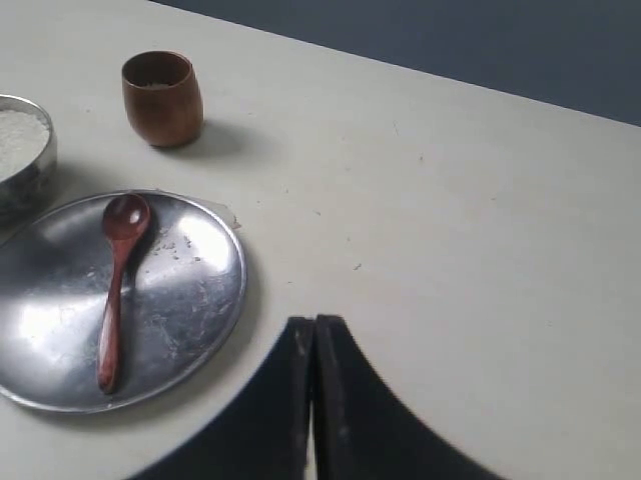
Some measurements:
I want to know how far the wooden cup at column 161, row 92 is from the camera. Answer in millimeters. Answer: The depth is 452 millimeters.
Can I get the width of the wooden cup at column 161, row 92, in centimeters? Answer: About 7.0 centimeters across.
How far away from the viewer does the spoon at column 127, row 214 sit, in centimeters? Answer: Its depth is about 43.0 centimeters.
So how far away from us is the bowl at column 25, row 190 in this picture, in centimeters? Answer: Around 40.2 centimeters.
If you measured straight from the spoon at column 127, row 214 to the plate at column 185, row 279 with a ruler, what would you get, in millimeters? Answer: Looks like 84 millimeters.
